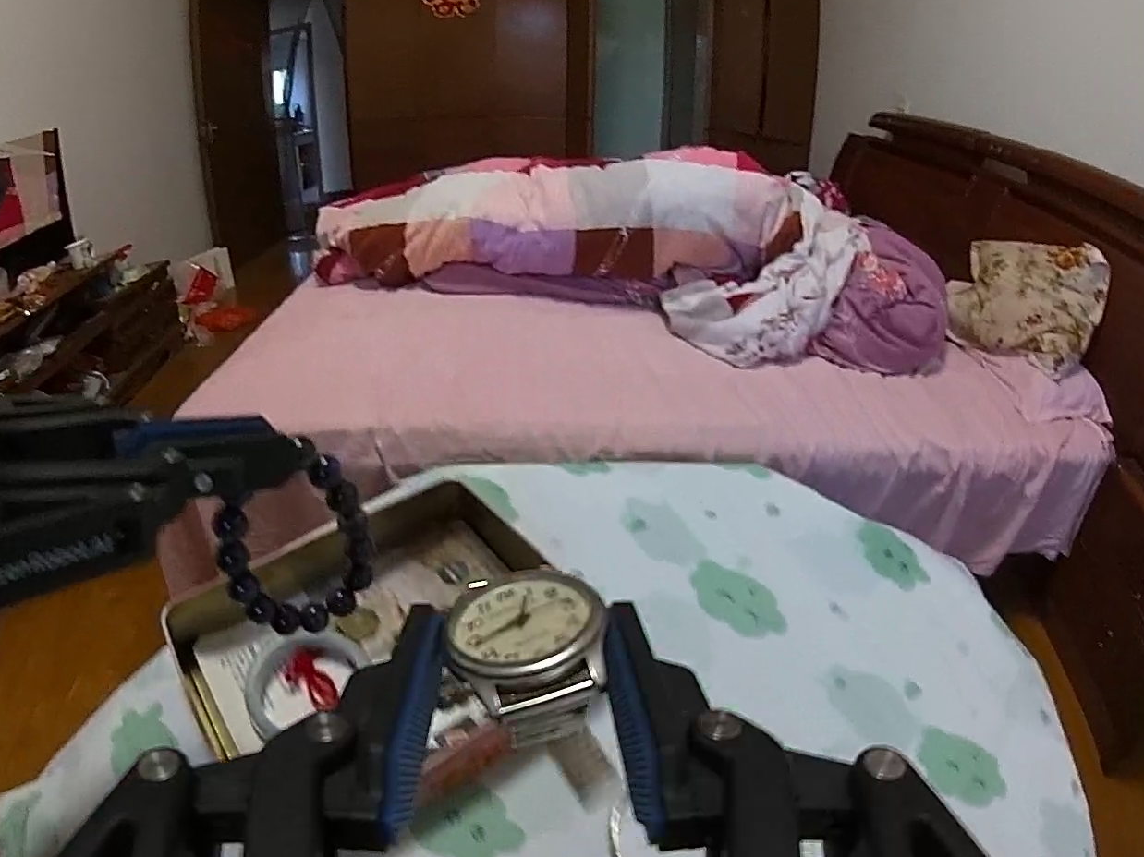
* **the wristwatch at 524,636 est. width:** 3 cm
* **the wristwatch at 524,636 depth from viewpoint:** 11 cm
